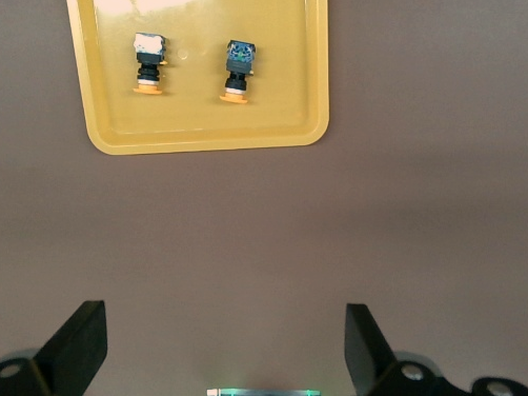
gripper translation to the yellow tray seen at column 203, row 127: Left: 2.5 inches, then up: 2.5 inches, then forward: 17.2 inches
